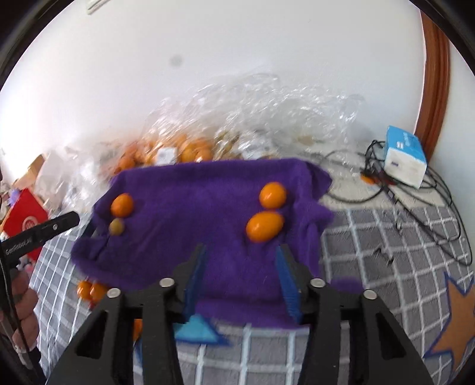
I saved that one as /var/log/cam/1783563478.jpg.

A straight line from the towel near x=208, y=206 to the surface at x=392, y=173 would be 13 in long.
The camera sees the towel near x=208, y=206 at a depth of 10 in.
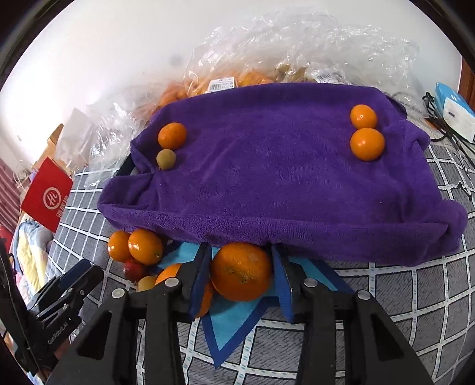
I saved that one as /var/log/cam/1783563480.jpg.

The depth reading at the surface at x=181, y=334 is 4 in.
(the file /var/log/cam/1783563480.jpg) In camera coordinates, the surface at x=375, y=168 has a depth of 5 in.
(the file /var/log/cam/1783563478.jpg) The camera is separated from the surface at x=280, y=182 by 10 in.
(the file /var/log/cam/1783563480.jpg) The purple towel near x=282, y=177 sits 6 in from the camera.
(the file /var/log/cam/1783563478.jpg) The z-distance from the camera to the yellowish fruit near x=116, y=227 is 9 in.
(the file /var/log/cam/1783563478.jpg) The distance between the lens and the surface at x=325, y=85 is 12 in.
